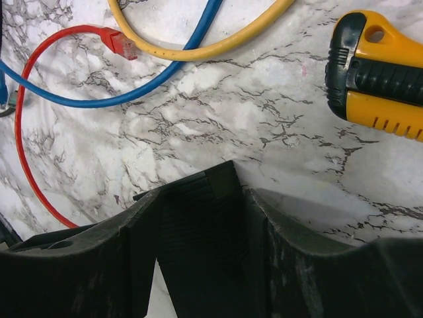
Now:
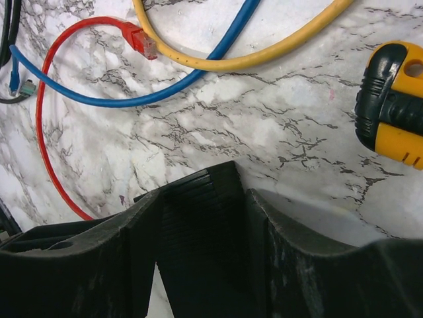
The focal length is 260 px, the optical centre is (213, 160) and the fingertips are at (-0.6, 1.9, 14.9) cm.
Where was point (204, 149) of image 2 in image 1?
[189, 139]
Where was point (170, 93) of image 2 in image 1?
[152, 87]
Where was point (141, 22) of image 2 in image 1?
[118, 21]
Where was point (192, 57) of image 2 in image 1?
[169, 49]
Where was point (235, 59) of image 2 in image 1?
[210, 46]
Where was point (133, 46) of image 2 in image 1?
[113, 50]
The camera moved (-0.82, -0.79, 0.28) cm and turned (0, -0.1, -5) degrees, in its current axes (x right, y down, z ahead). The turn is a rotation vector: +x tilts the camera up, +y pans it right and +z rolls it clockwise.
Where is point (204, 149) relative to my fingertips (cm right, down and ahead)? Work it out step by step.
Same point in image 1: (189, 139)
Lens distortion: small
Corrected for the turn = (189, 139) rotated by (0, 0.1, 5) degrees = (191, 137)
Parallax in x = 191 - 204 = -13 px
Pixels from centre = 191 - 213 = -22 px
Depth = (focal length * move right - pixels from centre * move ahead) / parallax = (260 * (-0.82) - (-22) * 0.28) / (-13) = (-213.2 - (-6.16)) / (-13) = -207.04 / (-13) = 15.9 cm
Right of the camera = (x - centre x) * depth / focal length = (204 - 213) * 15.9 / 260 = -0.6 cm
Down from the camera = (y - centre y) * depth / focal length = (149 - 160) * 15.9 / 260 = -0.7 cm
From the fingertips = (right, down, depth) - fingertips = (-0.6, -0.7, 15.9) - (-0.6, 1.9, 14.9) = (0.0, -2.6, 1.0) cm
Between the fingers? no
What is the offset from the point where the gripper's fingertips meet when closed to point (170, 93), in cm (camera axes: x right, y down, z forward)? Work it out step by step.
Same point in image 1: (152, 87)
Lens distortion: small, but the shift is too small to rely on once the turn is undone
Estimated depth ≈ 16.7 cm
Right of the camera = (x - centre x) * depth / focal length = (170 - 213) * 16.7 / 260 = -2.8 cm
Down from the camera = (y - centre y) * depth / focal length = (93 - 160) * 16.7 / 260 = -4.3 cm
From the fingertips = (right, down, depth) - fingertips = (-2.8, -4.3, 16.7) - (-0.6, 1.9, 14.9) = (-2.2, -6.2, 1.8) cm
Between the fingers? no
